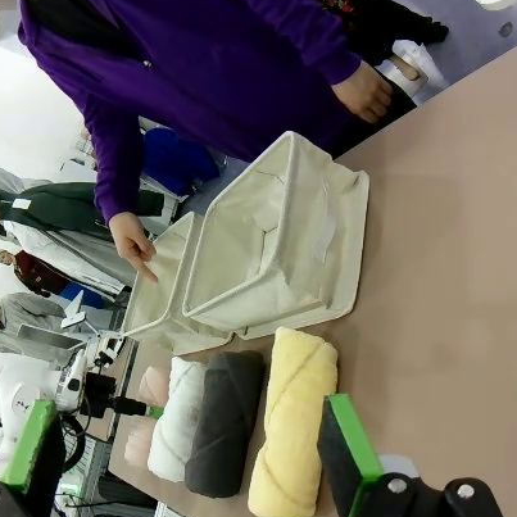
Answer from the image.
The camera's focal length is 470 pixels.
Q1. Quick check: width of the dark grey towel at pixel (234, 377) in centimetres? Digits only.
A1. 8.1

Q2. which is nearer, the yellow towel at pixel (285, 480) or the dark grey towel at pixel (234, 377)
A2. yellow towel

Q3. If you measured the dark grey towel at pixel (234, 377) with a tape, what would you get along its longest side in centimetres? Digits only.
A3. 20.9

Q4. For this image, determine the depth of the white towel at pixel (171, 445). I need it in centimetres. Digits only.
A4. 74.4

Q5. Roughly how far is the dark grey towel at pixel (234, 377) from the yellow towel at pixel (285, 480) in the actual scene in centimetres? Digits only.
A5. 20.9

